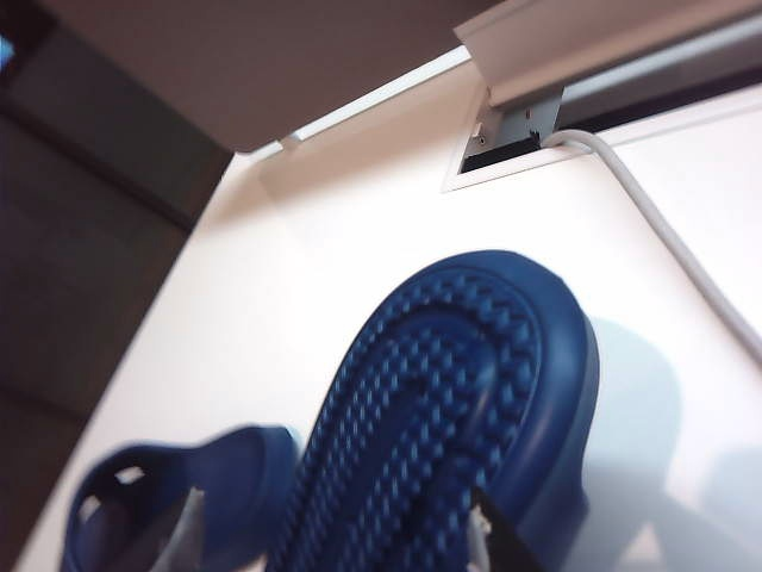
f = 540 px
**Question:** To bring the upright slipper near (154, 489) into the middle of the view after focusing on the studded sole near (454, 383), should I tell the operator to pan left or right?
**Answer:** Left.

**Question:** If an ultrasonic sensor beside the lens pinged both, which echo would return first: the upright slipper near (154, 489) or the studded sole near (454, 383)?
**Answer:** The studded sole.

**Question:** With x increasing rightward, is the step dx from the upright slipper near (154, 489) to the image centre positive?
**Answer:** Yes.

